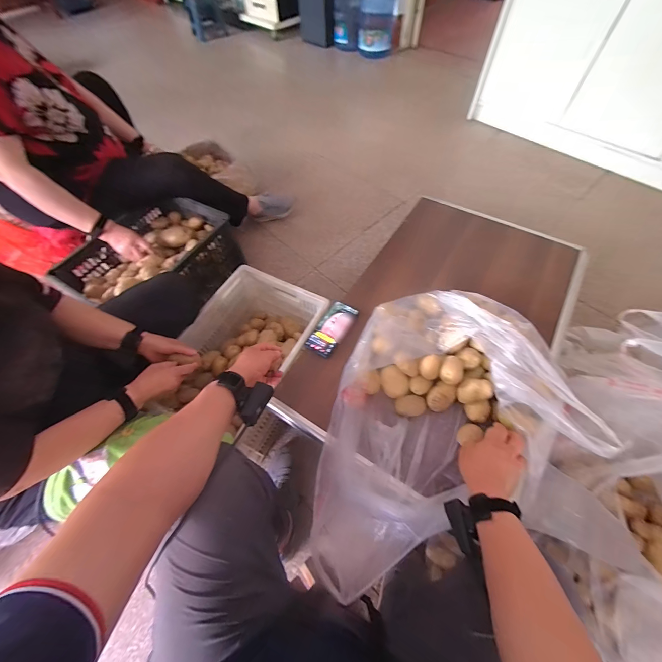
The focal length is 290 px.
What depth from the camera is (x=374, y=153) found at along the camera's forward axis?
72.96 inches

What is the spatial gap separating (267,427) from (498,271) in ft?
2.63

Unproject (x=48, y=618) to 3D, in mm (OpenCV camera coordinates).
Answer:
(-198, 201, 204)

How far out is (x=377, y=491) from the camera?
22.19 inches

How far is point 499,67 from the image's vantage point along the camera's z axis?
5.309 ft

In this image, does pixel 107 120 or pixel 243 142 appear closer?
pixel 107 120

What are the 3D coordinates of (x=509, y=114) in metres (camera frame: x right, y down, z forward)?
(1.045, -1.266, 1.707)

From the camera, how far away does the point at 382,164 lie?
173.4 cm

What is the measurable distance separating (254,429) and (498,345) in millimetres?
609

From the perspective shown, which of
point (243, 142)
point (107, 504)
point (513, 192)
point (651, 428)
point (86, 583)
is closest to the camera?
point (86, 583)

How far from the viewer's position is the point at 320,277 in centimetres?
122.9

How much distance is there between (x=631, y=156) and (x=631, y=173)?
8.3 cm

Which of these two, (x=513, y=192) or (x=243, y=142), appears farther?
(x=243, y=142)

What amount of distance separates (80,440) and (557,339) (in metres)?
1.06

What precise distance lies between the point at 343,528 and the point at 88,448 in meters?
0.48

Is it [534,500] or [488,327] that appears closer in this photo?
[534,500]

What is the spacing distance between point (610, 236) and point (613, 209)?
0.17m

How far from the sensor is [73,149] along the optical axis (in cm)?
87.0

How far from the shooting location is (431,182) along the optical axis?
1570 millimetres

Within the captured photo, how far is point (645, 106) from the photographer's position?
1347mm

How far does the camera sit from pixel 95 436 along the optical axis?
1.727 ft

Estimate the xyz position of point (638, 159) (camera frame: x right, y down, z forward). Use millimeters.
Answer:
(1541, -860, 1462)

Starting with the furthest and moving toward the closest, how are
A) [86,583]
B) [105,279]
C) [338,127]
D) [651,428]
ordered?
[338,127] → [105,279] → [651,428] → [86,583]
